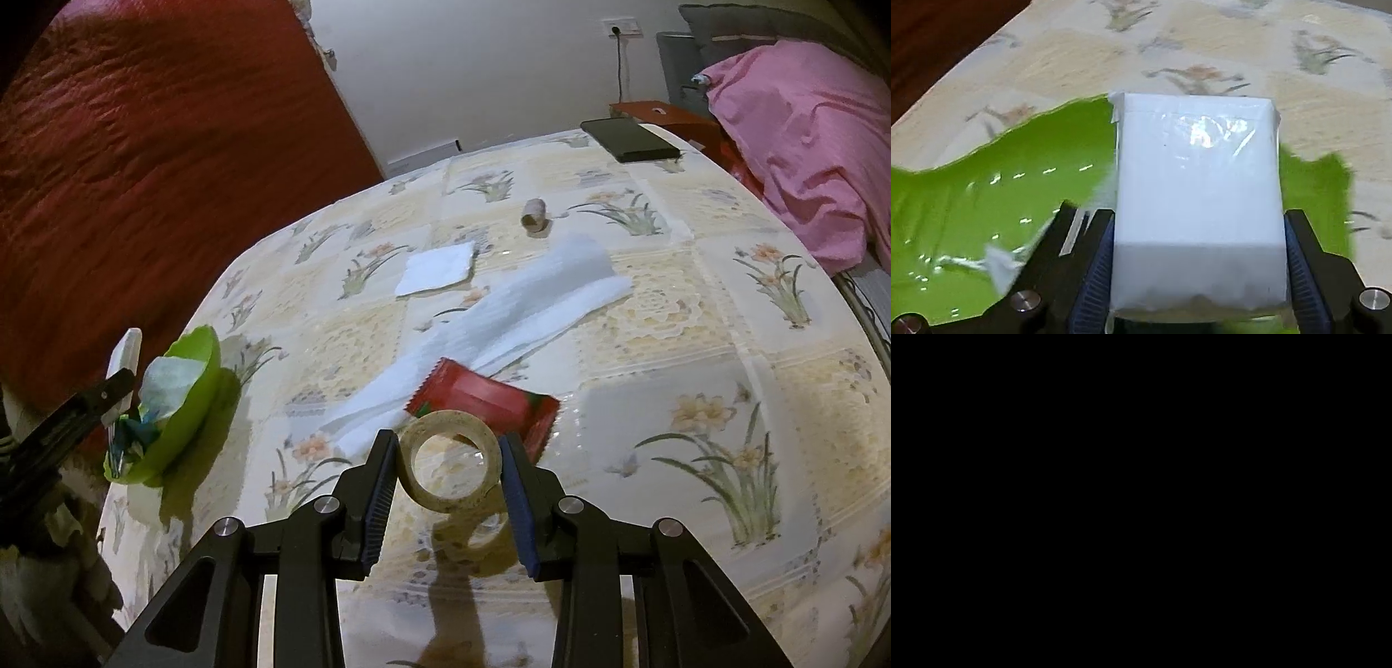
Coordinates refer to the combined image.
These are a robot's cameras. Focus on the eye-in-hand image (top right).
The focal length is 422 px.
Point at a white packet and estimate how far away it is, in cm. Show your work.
Pixel: (1198, 204)
Endpoints: (1114, 207), (1282, 210)
Size in the image = sqrt((1282 - 1114)**2 + (210 - 207)**2) = 168 px
Real size ~ 4.7 cm
Depth = focal length * real size / size in the image = 422 * 4.7 / 168 = 11.8 cm
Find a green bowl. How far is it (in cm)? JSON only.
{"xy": [949, 218], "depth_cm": 19.2}
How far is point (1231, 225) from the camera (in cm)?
11.1
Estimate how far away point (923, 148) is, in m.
0.243
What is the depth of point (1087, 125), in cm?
23.1
